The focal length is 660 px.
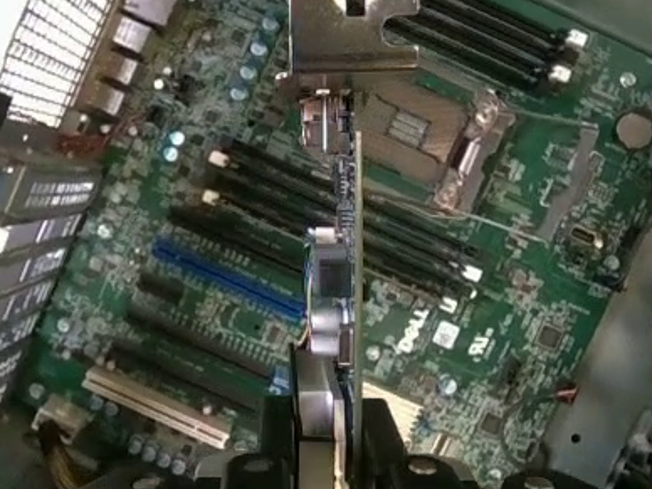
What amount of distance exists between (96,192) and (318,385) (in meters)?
0.258

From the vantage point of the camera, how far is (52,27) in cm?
26.0

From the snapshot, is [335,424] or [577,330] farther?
[577,330]

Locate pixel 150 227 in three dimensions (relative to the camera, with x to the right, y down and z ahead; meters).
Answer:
(-0.098, -0.009, 0.363)

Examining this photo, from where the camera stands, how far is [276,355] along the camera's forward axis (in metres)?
0.372

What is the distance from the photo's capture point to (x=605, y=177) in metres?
0.370

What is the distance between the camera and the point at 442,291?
36.4 cm

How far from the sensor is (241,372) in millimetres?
370

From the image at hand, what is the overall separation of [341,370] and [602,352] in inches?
11.32

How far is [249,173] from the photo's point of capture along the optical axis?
1.170 feet

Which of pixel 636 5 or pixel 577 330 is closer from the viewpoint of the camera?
pixel 636 5

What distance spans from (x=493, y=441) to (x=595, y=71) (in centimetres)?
21.1

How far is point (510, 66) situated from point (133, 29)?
0.200 metres

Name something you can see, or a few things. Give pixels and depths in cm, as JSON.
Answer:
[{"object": "gpu", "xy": [331, 291], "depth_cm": 14.4}, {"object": "motherboard", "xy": [528, 308], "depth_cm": 37.5}]

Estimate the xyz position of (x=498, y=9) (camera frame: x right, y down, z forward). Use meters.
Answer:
(0.092, -0.126, 0.354)

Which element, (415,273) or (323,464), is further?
(415,273)

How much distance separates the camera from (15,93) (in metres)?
0.245

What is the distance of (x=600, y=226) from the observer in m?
0.372
